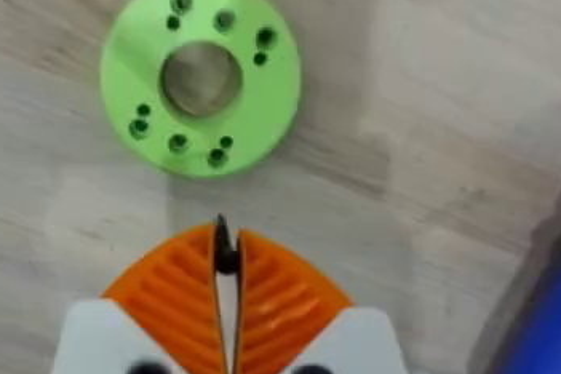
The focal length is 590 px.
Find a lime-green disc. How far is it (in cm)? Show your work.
Location: (198, 8)
Edge pixels: (101, 75), (299, 75)
Size in the image = 299 - 101 = 198 px
True size ≈ 8.6 cm
Distance from the camera = focal length · true size / size in the image = 590 · 8.6 / 198 = 25.6 cm
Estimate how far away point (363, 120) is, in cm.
28.3
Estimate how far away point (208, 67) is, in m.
0.271
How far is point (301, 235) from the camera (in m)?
0.310
